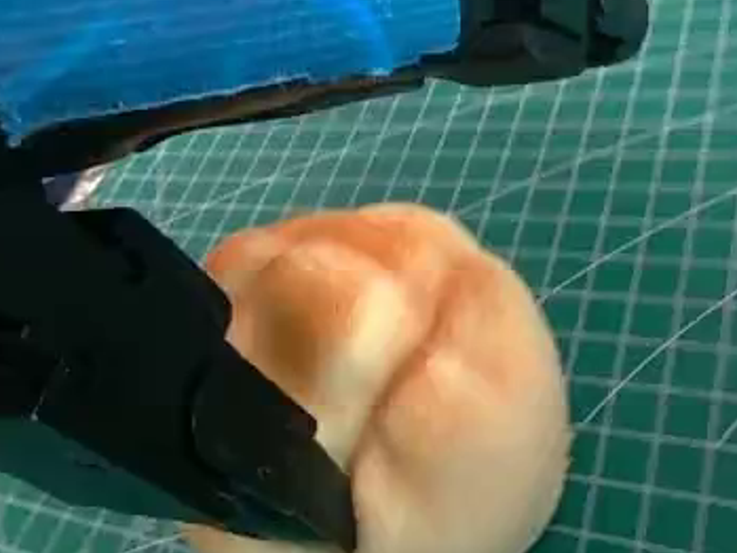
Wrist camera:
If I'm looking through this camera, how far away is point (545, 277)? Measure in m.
0.176 metres

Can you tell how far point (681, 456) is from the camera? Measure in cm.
14.3 centimetres

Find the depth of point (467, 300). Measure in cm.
13.1 centimetres

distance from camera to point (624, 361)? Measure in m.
0.158 metres

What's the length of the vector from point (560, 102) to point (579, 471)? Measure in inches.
3.8 inches

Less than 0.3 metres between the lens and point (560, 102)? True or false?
true

